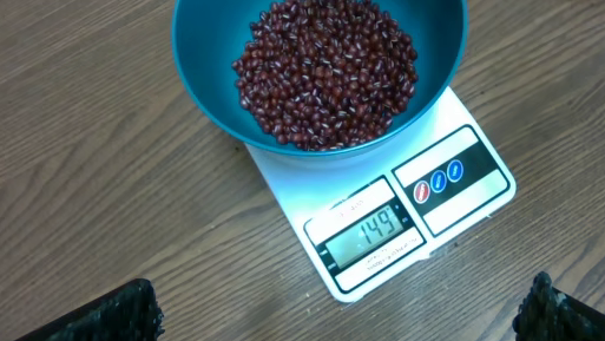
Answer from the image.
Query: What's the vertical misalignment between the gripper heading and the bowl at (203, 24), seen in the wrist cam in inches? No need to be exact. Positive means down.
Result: -2
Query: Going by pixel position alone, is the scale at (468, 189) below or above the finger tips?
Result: above
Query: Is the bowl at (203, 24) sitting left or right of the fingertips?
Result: left
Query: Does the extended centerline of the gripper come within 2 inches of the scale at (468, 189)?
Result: no
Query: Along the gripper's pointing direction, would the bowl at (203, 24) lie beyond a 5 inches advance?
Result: yes
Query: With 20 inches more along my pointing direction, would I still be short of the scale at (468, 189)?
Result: no
